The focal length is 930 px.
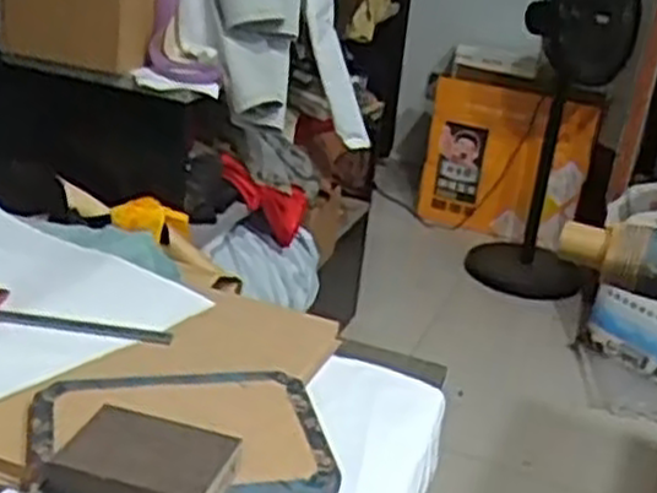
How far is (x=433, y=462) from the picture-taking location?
704mm

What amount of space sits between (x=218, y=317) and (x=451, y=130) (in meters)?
2.174

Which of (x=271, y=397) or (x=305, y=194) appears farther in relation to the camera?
(x=305, y=194)

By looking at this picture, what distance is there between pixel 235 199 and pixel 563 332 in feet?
4.133

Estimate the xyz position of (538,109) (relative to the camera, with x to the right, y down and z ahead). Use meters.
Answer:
(0.606, -0.394, 2.683)

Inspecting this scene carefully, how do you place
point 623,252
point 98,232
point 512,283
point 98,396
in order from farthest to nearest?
point 512,283 > point 98,232 > point 623,252 > point 98,396

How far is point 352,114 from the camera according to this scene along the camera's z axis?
1664 mm

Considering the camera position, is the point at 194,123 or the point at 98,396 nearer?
the point at 98,396

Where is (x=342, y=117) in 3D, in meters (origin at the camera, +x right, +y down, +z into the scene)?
(0.026, -0.235, 1.689)

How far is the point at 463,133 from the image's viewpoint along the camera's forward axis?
287.2 centimetres

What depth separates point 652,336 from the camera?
7.127 ft

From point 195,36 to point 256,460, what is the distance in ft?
2.917

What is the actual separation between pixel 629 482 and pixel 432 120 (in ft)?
4.406

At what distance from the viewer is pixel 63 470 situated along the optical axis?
1.857 feet

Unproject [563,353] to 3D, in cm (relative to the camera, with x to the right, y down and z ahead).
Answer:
(59.8, 27.3, 237.1)

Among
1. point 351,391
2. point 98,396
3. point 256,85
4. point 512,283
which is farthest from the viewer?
point 512,283

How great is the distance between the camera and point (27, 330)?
2.505 ft

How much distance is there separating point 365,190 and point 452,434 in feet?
1.891

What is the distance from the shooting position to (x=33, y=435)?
62.8 centimetres

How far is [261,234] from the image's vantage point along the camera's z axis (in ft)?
5.370

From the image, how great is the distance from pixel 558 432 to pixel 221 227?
0.947m

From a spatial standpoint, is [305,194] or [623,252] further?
[305,194]

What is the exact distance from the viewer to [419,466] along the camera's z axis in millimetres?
683
